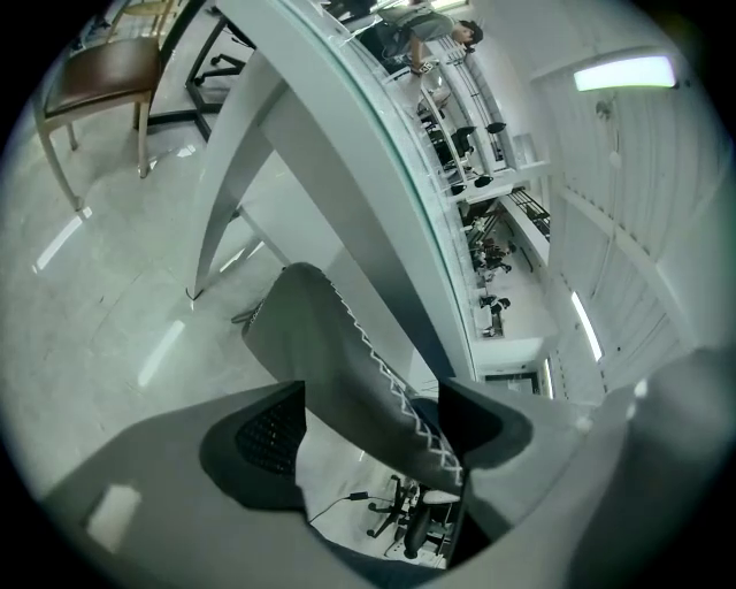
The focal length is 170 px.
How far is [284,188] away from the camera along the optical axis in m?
0.238

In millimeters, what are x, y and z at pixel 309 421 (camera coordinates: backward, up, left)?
(-776, -660, 319)

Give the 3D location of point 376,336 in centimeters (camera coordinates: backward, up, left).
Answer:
(-38.1, -8.8, -1.4)

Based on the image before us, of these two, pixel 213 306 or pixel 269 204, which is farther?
pixel 213 306

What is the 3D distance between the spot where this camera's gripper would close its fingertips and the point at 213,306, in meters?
0.740

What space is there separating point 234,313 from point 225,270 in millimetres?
178

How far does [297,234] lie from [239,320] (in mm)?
584

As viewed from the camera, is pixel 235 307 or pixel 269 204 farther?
pixel 235 307

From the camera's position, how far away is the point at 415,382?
0.512 m

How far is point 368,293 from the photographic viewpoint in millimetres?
381

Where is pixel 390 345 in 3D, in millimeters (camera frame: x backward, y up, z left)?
(-420, -121, -50)

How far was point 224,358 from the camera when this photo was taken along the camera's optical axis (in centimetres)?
53.3

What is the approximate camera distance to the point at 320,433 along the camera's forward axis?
80.7 centimetres

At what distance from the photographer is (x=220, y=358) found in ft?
1.706

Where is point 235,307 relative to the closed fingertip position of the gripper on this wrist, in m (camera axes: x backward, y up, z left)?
(-0.491, 0.010, 0.556)

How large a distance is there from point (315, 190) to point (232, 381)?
2.566 ft

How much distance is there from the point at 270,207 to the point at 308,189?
172mm

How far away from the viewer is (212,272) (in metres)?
0.541

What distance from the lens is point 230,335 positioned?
1.866ft

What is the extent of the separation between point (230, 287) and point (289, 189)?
0.576 m

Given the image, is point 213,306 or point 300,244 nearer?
point 300,244

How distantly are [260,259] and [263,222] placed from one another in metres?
0.630

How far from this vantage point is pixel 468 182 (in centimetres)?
211.7
